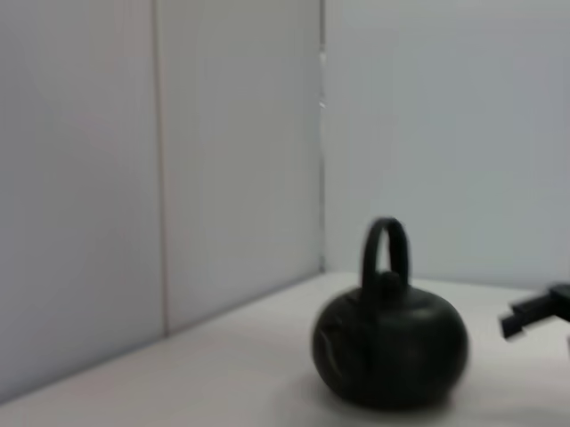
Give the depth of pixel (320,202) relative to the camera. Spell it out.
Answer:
ninety-six centimetres
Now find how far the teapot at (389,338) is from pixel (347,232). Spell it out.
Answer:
fifty-four centimetres
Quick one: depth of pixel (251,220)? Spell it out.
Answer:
seventy-nine centimetres
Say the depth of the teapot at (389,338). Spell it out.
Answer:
forty-two centimetres
